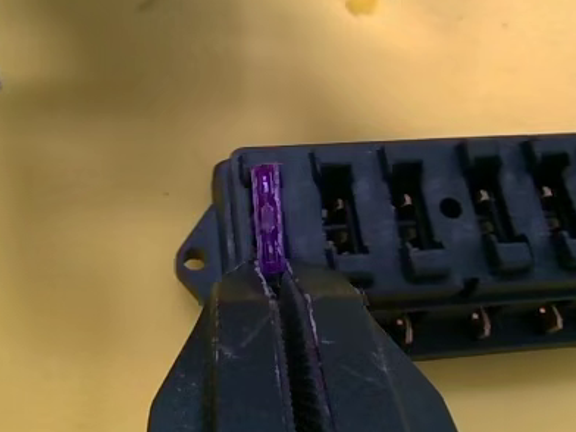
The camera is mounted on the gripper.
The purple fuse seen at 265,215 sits 11.8cm from the camera.
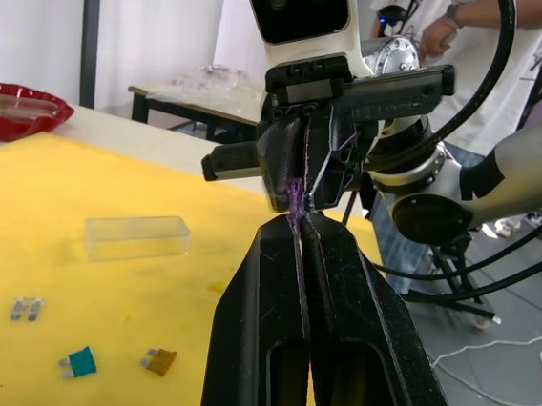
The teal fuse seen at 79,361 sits 23.4cm from the camera.
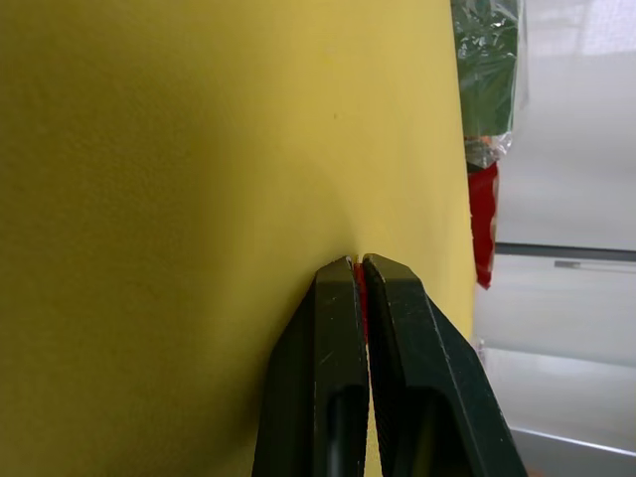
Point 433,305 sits 7.2cm from the camera.
